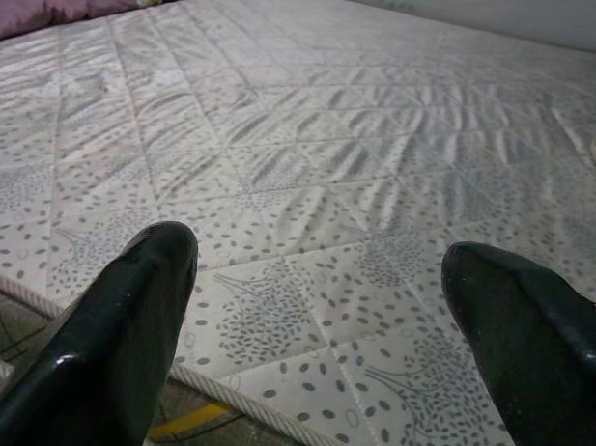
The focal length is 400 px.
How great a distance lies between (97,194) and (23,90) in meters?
0.297

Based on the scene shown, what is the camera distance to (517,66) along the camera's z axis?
943 mm

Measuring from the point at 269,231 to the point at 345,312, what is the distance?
11.4 cm

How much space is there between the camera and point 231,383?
10.52 inches

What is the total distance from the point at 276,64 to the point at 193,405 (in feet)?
2.152

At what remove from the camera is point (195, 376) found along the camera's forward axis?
26.6 centimetres

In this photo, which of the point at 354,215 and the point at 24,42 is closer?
the point at 354,215

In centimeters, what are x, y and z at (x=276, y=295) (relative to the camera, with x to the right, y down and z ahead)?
(-1.8, 6.1, 32.8)

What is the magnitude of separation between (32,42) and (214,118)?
0.430 metres

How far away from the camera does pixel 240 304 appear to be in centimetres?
31.7

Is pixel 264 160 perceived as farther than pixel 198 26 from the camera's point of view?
No

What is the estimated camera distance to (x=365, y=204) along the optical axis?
0.443 metres

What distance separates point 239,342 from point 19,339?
167 mm

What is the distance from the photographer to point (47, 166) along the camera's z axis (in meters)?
0.428

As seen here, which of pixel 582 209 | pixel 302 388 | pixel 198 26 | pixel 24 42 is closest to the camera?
pixel 302 388

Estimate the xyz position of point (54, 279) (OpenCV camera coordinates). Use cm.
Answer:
(-19.6, 4.6, 31.5)

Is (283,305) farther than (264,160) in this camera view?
No

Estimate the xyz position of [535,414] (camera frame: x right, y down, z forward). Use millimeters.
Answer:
(41, 33, 67)

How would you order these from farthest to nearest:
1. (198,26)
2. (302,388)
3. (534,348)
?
(198,26) > (302,388) > (534,348)

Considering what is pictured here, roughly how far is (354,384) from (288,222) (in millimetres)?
177

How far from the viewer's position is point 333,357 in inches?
11.45

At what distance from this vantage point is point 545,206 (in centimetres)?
49.1

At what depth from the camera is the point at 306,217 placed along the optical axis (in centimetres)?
41.1
